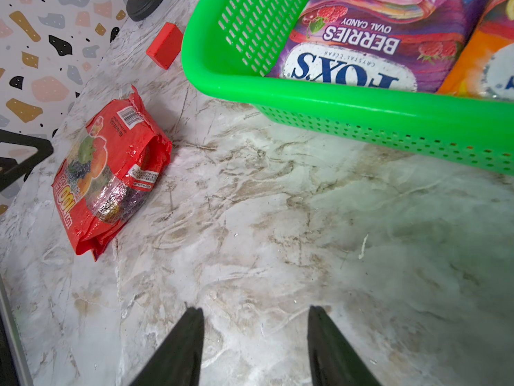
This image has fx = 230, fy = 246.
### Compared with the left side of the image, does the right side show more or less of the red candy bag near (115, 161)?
less

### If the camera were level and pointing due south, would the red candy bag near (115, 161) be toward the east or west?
east

